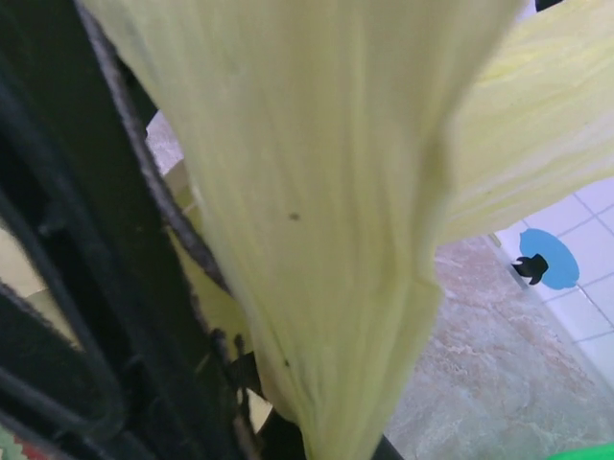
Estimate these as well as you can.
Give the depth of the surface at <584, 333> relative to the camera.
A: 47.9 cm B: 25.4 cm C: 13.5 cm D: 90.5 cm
A
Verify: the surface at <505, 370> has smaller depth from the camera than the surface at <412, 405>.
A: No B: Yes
A
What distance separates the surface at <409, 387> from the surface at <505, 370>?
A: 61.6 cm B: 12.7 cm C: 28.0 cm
B
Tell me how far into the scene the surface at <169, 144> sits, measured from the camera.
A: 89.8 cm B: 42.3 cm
B
